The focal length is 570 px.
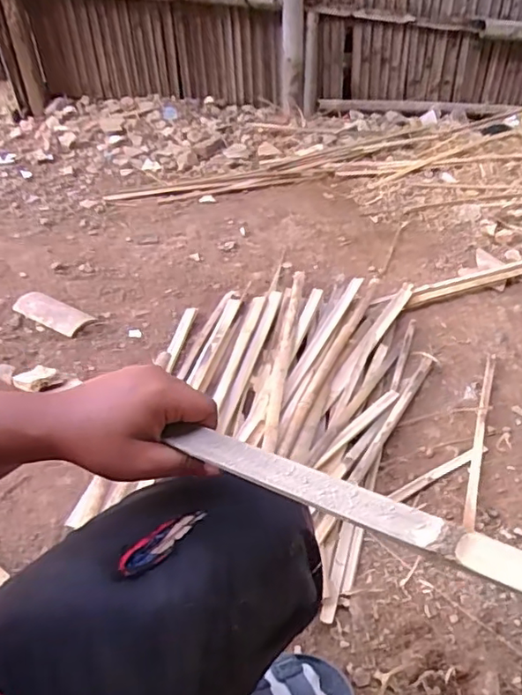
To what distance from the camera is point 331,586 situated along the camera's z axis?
82.9cm

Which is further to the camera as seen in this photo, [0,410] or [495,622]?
[495,622]

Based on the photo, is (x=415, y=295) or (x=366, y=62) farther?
(x=366, y=62)

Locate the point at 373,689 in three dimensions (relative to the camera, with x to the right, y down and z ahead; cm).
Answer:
(15.6, 47.5, 74.5)

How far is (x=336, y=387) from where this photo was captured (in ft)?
3.748

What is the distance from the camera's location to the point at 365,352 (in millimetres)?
1238

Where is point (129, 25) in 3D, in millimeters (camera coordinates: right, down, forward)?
(-494, -1218, 2375)

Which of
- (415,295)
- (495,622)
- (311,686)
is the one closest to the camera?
(311,686)

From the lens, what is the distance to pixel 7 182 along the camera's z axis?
6.507 feet

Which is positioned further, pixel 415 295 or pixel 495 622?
pixel 415 295

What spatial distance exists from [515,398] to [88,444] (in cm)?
102.2

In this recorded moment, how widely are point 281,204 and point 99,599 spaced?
5.257 feet

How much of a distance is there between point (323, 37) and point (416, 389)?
63.49 inches

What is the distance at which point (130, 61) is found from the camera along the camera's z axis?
2.490 m

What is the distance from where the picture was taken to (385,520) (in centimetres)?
34.4

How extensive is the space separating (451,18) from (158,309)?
5.362 ft

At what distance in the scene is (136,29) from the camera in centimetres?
237.5

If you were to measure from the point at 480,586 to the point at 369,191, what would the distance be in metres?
1.393

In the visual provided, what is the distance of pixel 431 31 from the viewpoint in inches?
87.50

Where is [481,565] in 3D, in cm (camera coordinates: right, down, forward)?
(12.5, 12.3, 30.6)

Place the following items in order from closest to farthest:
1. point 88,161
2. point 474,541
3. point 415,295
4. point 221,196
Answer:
1. point 474,541
2. point 415,295
3. point 221,196
4. point 88,161

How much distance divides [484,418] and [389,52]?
1683mm

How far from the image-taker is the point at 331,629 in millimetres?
808
